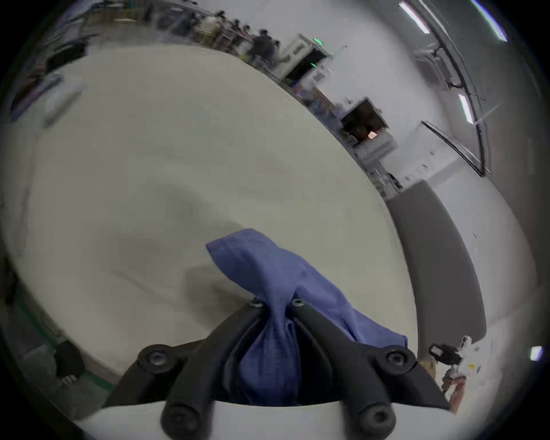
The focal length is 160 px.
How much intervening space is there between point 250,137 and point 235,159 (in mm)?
119

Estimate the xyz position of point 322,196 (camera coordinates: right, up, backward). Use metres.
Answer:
(0.141, 0.071, -0.474)

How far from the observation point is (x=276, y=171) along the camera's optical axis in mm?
377

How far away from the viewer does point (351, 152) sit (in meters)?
5.896

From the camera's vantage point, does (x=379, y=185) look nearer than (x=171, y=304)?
No

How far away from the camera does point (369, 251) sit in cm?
54.4

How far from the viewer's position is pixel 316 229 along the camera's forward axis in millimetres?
367

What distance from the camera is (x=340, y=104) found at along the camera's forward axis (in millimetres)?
5036

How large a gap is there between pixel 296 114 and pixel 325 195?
25.51 inches

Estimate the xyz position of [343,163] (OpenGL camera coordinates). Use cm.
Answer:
(43.6, 35.6, -94.0)

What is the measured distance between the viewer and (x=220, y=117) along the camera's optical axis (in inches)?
13.75

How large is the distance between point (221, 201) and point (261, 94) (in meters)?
0.724

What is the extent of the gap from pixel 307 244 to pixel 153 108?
43.4 cm

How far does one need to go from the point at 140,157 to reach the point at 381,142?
24.738ft

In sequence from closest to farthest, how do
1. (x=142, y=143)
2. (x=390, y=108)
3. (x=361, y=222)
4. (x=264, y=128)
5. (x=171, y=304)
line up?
1. (x=171, y=304)
2. (x=142, y=143)
3. (x=264, y=128)
4. (x=361, y=222)
5. (x=390, y=108)

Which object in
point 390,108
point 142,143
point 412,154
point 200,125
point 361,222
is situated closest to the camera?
point 142,143

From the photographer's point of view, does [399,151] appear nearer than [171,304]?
No

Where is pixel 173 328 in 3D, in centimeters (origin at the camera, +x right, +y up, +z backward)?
(-10.8, -11.5, -12.6)

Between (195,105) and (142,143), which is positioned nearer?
(142,143)

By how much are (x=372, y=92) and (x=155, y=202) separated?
25.114 ft

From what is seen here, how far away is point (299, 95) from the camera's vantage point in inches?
198.30

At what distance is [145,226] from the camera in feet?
0.509

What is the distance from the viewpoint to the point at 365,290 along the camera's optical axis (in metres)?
0.397
